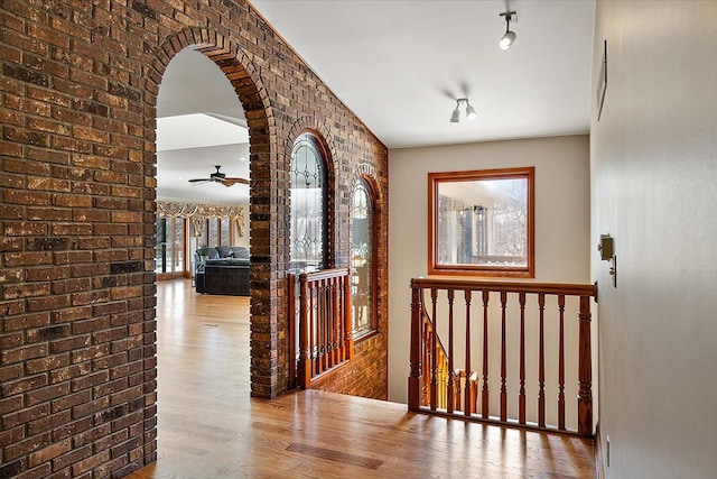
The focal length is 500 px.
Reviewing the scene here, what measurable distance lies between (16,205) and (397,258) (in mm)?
5044

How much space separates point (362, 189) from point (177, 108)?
2.29 meters

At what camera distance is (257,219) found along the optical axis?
12.8 ft

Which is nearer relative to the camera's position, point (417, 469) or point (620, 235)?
point (620, 235)

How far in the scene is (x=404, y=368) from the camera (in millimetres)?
6621

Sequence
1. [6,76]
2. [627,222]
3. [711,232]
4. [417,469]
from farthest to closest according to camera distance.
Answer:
1. [417,469]
2. [6,76]
3. [627,222]
4. [711,232]

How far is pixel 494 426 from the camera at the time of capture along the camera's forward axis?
10.5 ft

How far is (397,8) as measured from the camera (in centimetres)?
357

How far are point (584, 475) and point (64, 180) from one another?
2.90 meters

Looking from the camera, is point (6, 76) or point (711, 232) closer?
point (711, 232)

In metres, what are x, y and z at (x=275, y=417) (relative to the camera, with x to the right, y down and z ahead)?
(-0.57, 1.21, 3.40)

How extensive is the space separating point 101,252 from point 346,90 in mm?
3180

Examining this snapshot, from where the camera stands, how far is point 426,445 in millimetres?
2926

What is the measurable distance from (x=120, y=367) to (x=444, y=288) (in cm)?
201

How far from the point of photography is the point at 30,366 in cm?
212

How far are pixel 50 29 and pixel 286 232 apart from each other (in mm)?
2209

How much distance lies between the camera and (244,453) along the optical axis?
9.32 ft

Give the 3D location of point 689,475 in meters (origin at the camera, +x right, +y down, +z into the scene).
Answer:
(0.46, 0.33, 0.70)

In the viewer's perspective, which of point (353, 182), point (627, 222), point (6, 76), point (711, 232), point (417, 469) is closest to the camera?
point (711, 232)

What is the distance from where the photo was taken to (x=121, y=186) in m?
2.56

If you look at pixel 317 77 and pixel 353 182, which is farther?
pixel 353 182

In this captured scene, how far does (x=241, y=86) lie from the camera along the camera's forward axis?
12.3ft

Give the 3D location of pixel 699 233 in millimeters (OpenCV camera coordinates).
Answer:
(429, -7, 632)
